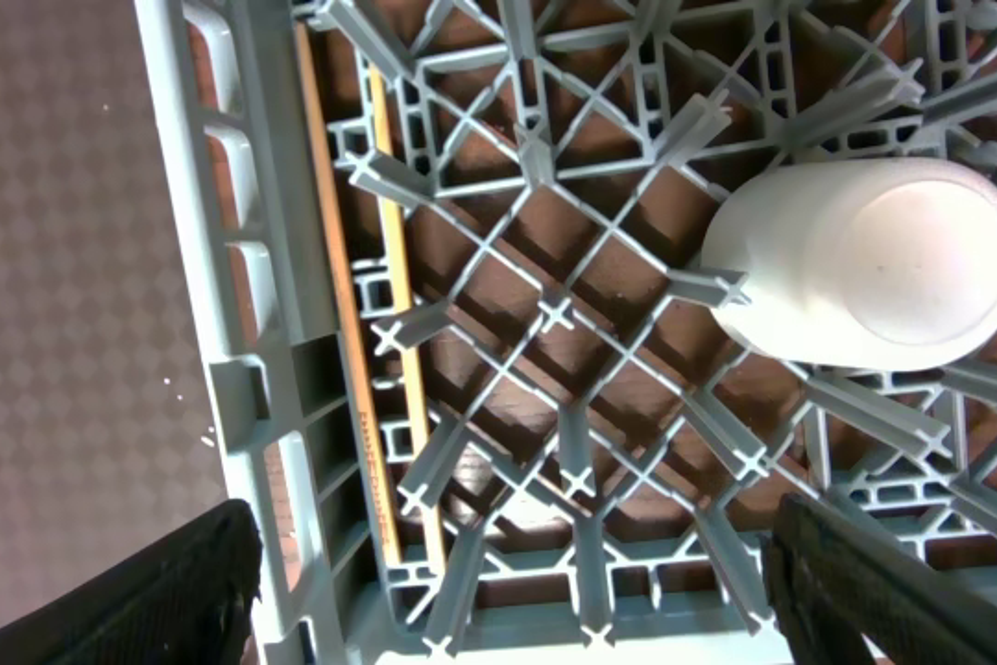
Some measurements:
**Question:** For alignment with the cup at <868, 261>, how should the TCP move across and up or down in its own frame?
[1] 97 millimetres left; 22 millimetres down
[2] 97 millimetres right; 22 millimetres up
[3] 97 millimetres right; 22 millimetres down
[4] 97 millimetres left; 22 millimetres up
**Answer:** 2

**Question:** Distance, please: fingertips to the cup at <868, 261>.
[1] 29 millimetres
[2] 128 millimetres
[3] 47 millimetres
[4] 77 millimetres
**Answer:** 2

